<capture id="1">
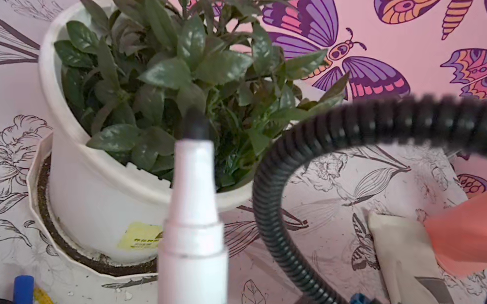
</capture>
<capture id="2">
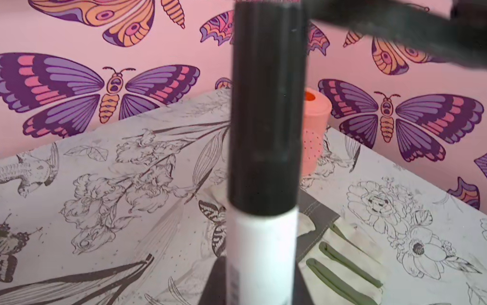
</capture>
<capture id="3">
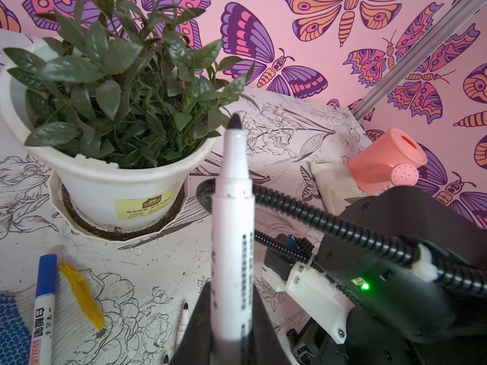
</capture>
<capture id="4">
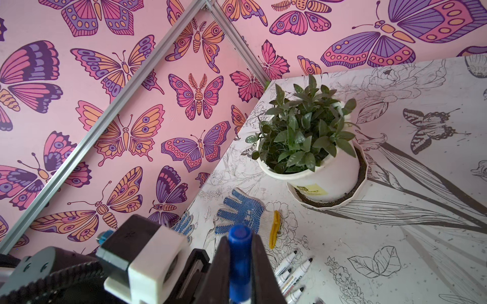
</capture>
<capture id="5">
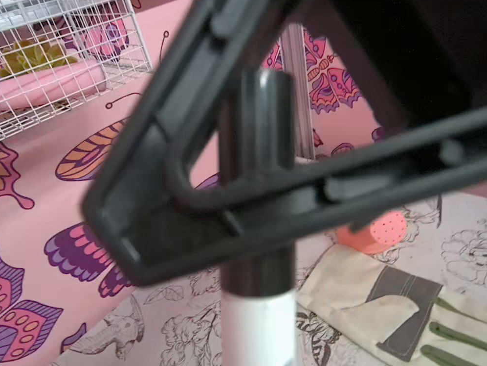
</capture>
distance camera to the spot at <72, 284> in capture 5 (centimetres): 49.3
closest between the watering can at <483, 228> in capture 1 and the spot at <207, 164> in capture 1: spot at <207, 164> in capture 1
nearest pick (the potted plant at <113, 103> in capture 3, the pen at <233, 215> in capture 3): pen
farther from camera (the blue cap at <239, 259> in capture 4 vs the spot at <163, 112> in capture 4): spot at <163, 112> in capture 4
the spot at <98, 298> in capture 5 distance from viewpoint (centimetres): 52.5
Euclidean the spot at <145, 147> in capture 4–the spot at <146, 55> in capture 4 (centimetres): 29.4
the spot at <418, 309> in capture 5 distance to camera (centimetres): 39.6
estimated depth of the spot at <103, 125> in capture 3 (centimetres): 12.7
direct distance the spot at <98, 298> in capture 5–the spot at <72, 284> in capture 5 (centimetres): 5.0
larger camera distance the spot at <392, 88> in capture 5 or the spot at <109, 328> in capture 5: spot at <109, 328> in capture 5
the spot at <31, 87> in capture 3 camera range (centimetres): 14.3
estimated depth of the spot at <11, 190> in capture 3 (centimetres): 21.4
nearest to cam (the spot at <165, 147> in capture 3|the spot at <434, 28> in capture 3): spot at <165, 147> in capture 3
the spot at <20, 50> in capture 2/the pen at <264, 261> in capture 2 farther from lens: spot at <20, 50> in capture 2
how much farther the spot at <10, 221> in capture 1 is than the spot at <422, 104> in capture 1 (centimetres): 17.2
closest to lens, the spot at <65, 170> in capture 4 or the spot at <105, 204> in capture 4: spot at <65, 170> in capture 4
